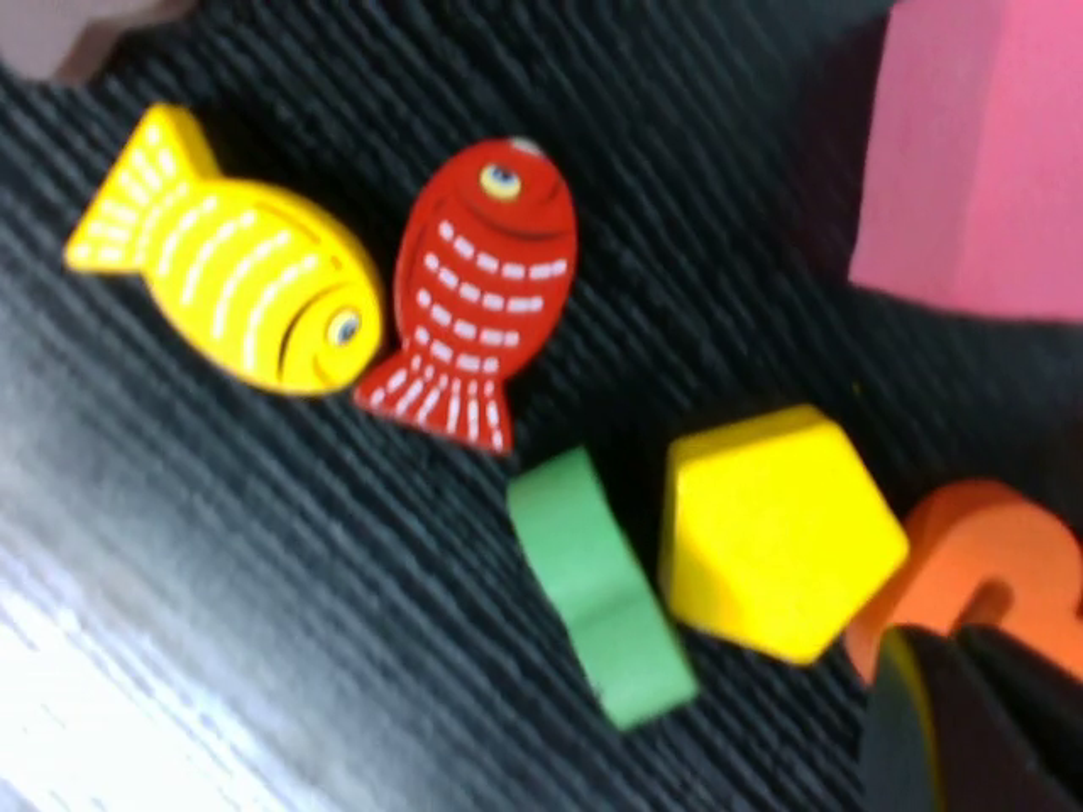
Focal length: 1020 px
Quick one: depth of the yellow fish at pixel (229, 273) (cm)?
roughly 14 cm
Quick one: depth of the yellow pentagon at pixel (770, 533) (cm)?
roughly 14 cm
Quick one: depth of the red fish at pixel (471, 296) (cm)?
roughly 14 cm
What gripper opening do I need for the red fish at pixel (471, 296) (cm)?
roughly 2 cm
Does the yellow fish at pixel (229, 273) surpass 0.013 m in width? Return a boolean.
true
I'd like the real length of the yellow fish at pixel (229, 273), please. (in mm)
roughly 40 mm
